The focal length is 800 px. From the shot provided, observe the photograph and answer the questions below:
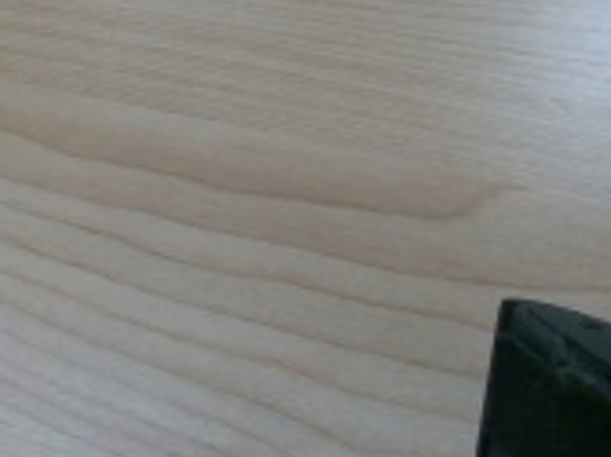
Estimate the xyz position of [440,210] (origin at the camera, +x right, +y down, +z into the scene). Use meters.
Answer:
(0.026, -0.003, 0.173)

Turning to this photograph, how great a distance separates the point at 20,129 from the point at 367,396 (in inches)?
4.21

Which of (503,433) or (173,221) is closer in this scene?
(503,433)

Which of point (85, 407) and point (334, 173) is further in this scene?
point (334, 173)

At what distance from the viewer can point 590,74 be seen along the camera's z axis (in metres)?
0.198

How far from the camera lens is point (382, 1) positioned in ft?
0.711

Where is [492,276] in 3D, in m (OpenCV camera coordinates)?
(0.034, 0.010, 0.163)

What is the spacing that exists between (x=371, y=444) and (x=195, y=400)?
32 mm

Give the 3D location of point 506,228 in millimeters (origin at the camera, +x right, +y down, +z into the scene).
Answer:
(38, 0, 170)

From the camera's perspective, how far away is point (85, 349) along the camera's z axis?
15.1 cm

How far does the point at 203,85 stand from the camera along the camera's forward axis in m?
0.198

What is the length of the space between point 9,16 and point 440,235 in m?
0.135

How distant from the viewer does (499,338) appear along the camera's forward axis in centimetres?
9.6

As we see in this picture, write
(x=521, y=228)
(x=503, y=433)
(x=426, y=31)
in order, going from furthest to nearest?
(x=426, y=31)
(x=521, y=228)
(x=503, y=433)

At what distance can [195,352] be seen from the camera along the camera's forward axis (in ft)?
0.496

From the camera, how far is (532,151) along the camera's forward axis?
0.183 m

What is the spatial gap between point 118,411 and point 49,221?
0.051 meters

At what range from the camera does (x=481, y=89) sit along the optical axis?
0.195m

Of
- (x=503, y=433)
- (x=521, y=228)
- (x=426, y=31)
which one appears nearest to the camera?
(x=503, y=433)

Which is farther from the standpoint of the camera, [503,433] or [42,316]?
[42,316]

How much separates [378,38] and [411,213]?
0.055 metres

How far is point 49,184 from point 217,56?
0.182ft

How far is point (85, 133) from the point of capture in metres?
0.189
